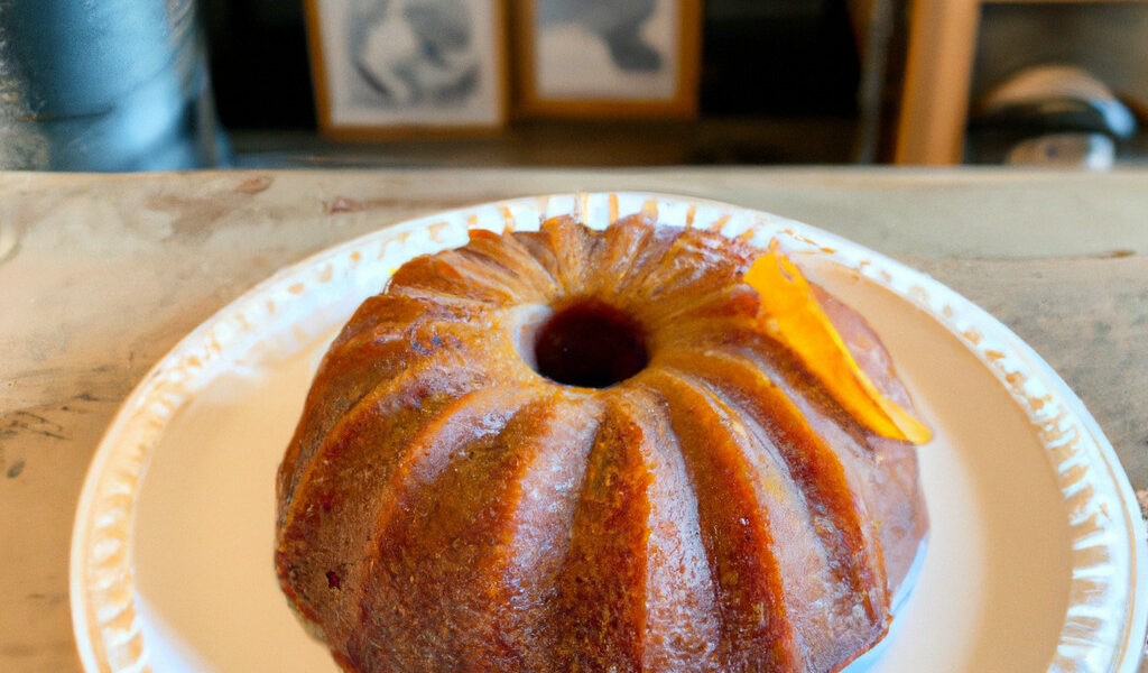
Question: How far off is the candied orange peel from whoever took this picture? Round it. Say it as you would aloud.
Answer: Forty-nine centimetres.

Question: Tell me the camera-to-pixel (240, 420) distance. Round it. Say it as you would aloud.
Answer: Fifty-five centimetres.

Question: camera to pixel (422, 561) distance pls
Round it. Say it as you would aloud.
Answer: Forty-six centimetres.

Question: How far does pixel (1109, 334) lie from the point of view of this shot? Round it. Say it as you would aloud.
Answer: Sixty-one centimetres.

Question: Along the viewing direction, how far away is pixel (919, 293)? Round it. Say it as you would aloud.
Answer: Fifty-nine centimetres.

